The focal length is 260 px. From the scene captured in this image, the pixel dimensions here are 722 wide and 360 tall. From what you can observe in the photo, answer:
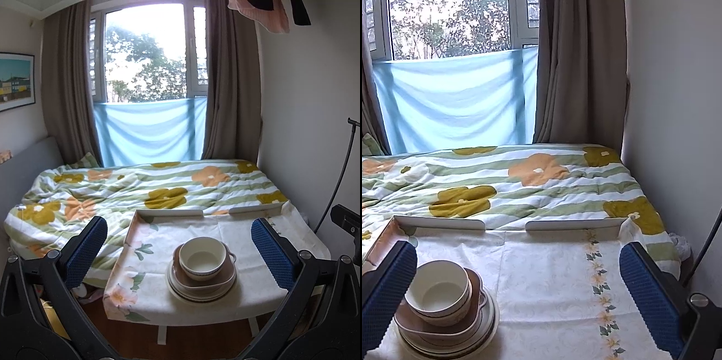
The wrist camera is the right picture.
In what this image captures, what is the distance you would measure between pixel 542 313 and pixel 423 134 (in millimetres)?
1611

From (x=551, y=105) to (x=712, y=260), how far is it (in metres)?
1.20

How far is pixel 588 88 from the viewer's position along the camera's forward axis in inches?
60.00

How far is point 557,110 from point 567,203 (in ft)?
2.26

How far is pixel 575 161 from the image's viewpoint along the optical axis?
137.2 cm

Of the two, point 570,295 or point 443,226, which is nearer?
point 570,295

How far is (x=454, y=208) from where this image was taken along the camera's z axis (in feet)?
3.39

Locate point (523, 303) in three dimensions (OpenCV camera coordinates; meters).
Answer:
(-0.031, 0.238, 0.465)

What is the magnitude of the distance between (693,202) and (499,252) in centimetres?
76.7

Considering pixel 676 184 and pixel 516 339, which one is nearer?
pixel 516 339

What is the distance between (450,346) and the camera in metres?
0.33

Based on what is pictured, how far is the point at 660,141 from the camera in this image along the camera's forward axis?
1142 mm

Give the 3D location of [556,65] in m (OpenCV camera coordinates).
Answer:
(0.095, -0.655, 1.410)

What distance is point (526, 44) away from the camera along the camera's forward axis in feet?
5.01

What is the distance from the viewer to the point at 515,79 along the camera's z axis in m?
1.61

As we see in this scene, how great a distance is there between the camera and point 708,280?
76.8 cm

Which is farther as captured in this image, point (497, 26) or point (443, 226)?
point (497, 26)

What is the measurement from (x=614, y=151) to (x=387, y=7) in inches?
69.65

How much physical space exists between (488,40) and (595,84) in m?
0.74

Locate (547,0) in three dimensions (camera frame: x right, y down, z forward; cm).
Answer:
(6.0, -102.5, 125.2)

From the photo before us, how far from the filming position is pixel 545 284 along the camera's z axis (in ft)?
1.67

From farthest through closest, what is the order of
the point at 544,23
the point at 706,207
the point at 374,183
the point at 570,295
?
1. the point at 544,23
2. the point at 374,183
3. the point at 706,207
4. the point at 570,295

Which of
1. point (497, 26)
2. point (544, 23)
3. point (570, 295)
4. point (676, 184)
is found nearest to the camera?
point (570, 295)
